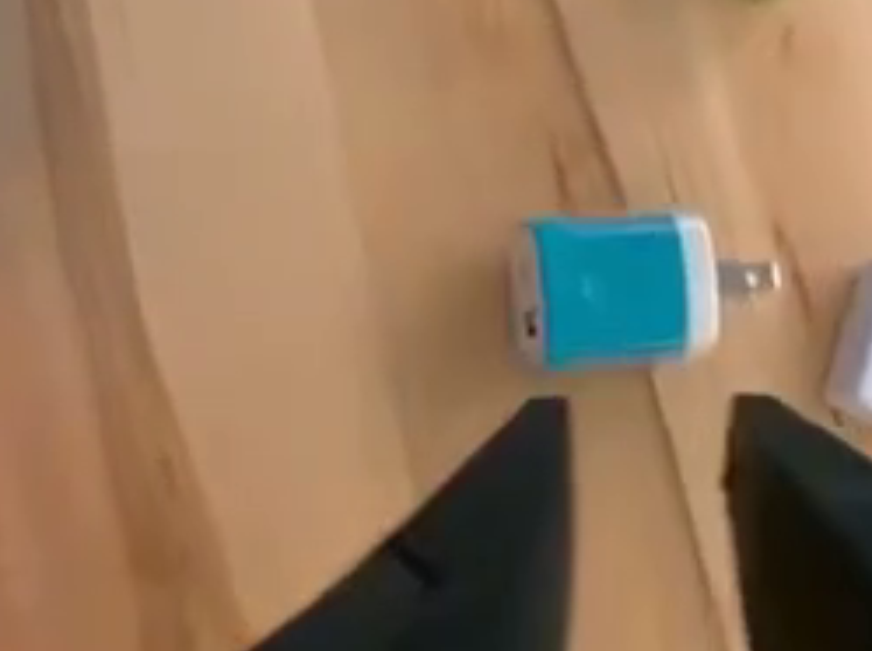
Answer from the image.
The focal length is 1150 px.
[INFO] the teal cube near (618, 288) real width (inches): 1.1
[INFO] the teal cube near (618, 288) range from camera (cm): 21.9
